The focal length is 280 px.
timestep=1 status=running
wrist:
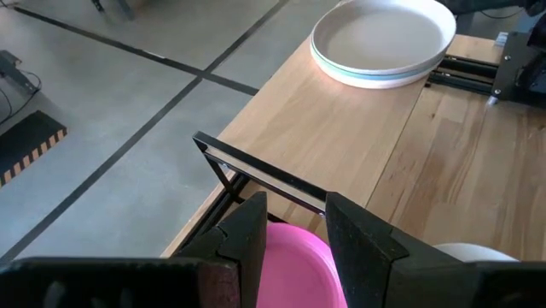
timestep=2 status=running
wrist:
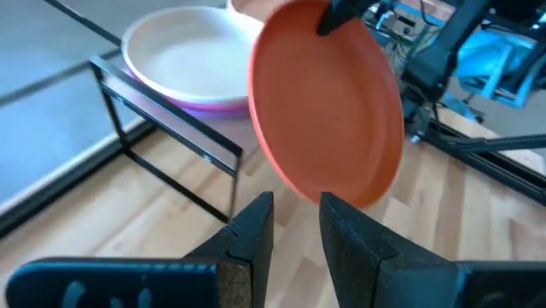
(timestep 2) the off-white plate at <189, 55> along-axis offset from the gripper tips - 320 millimeters
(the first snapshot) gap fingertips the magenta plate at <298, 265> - 307 millimeters
